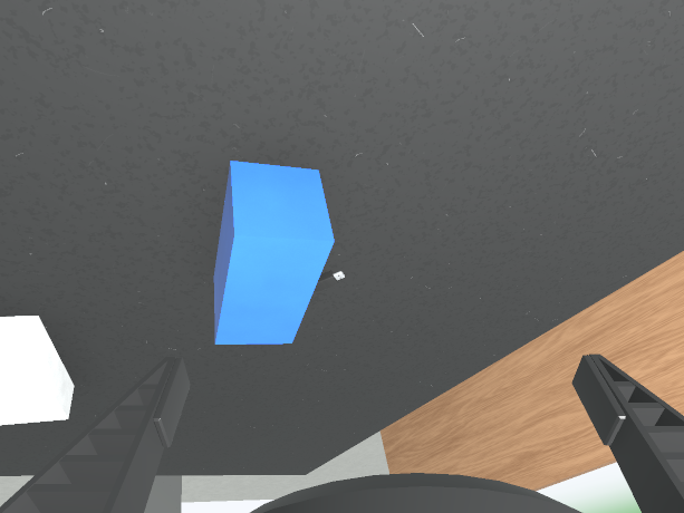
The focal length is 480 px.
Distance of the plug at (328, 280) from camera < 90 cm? Yes
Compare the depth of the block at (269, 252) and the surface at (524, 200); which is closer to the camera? The closer one is the block at (269, 252).
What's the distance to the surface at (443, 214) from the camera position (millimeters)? About 346 mm.
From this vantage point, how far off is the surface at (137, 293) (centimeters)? 35 cm from the camera.
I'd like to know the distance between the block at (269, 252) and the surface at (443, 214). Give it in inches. Around 6 in.
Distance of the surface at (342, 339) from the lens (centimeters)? 47 cm, roughly.
